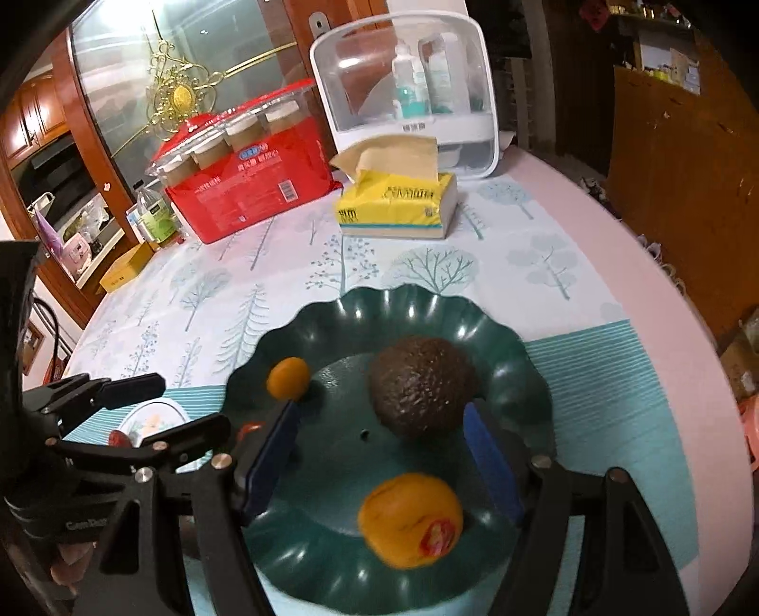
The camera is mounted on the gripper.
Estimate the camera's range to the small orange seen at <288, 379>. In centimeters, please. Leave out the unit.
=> 20.1
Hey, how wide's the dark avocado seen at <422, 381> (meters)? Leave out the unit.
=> 0.061
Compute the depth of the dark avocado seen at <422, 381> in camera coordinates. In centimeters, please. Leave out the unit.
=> 14.2
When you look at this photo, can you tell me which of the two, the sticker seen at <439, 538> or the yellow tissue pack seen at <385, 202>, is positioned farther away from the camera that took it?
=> yellow tissue pack
